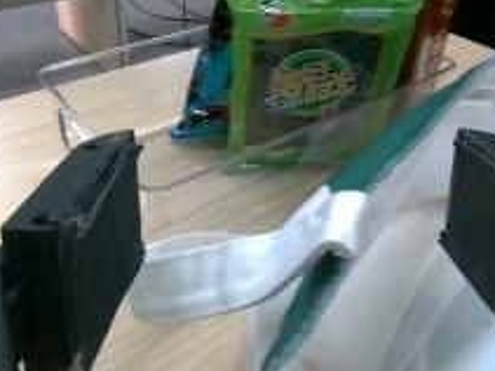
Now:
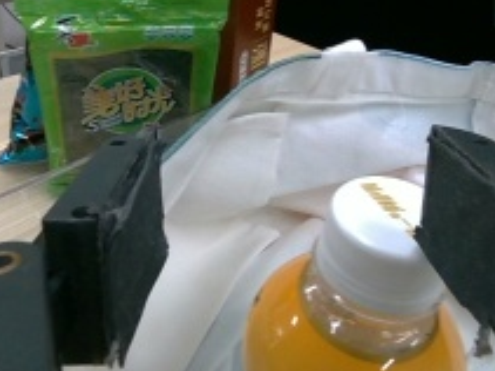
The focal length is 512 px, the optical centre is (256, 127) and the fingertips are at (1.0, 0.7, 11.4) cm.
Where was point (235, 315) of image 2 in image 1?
[429, 304]
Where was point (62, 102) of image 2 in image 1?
[251, 81]
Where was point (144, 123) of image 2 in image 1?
[322, 105]
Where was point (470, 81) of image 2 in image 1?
out of view
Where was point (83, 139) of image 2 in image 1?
[262, 119]
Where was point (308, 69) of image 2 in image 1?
out of view
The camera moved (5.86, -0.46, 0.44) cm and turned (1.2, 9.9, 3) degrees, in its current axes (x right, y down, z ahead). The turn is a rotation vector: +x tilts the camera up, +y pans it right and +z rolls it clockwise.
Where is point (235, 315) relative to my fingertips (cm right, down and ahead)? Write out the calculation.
Same point in image 1: (429, 304)
Lens distortion: small
With the camera's turn undone = (429, 304) rotated by (-1.2, -9.9, -3) degrees = (345, 301)
Shift in x = 345 − 235 = 110 px
Pixels from centre = 345 − 256 = 89 px
Depth = (focal length × move right − pixels from centre × move ahead) / shift = (512 × 5.86 − 89 × 0.44) / 110 = (3000.32 − 39.16) / 110 = 2961.16 / 110 = 26.9 cm
Right of the camera = (x − centre x) × depth / focal length = (235 − 256) × 26.9 / 512 = -1.1 cm
Down from the camera = (y − centre y) × depth / focal length = (315 − 127) × 26.9 / 512 = 9.9 cm
Offset = (right, down, depth) − fingertips = (-1.1, 9.9, 26.9) − (1.0, 0.7, 11.4) = (-2.1, 9.2, 15.5) cm
Would the fingertips close on that exact spot? no
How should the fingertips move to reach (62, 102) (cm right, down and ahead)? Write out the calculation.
Same point in image 1: (251, 81)
Lens distortion: small
With the camera's turn undone = (251, 81) rotated by (-1.2, -9.9, -3) degrees = (159, 94)
Shift in x = 159 − 62 = 97 px
Pixels from centre = 159 − 256 = -97 px
Depth = (focal length × move right − pixels from centre × move ahead) / shift = (512 × 5.86 − (-97) × 0.44) / 97 = (3000.32 − (-42.68)) / 97 = 3043 / 97 = 31.4 cm
Right of the camera = (x − centre x) × depth / focal length = (62 − 256) × 31.4 / 512 = -11.9 cm
Down from the camera = (y − centre y) × depth / focal length = (102 − 127) × 31.4 / 512 = -1.5 cm
Offset = (right, down, depth) − fingertips = (-11.9, -1.5, 31.4) − (1.0, 0.7, 11.4) = (-12.9, -2.2, 20.0) cm
Would the fingertips close on that exact spot? no
